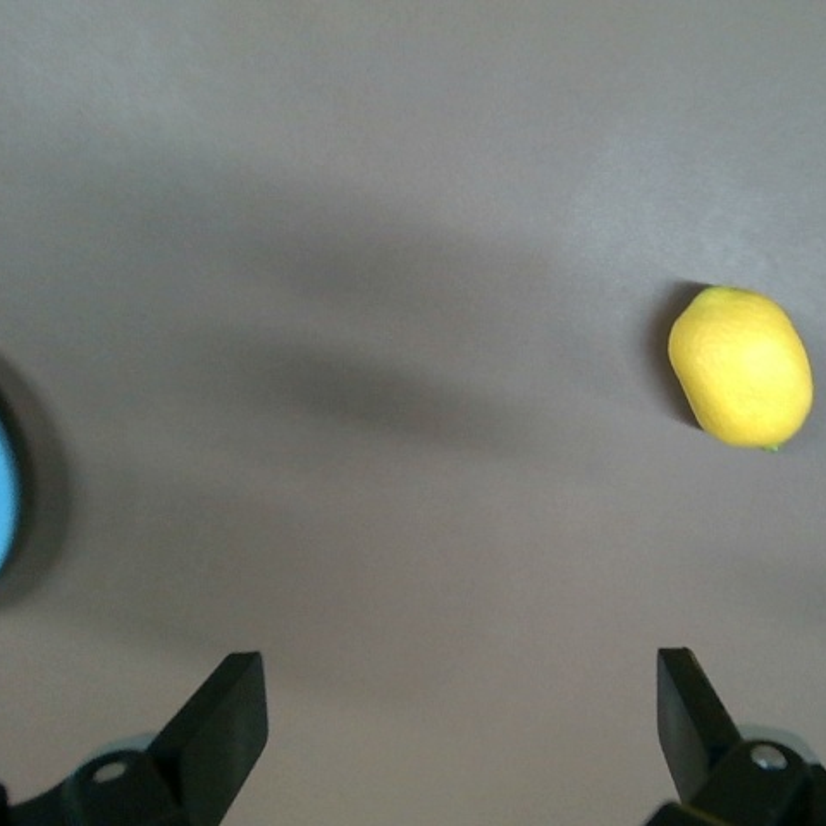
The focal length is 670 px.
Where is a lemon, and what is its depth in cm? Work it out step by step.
Pixel: (737, 353)
Edges: (706, 288), (780, 445)
Apparent span = √((780 - 706)² + (445 - 288)²) = 174 px
Physical span ≈ 8.4 cm
Distance = focal length · physical span / apparent span = 670 · 8.4 / 174 = 32.3 cm
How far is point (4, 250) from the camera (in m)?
0.366
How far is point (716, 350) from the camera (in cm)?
30.7
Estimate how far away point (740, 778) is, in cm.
9.9
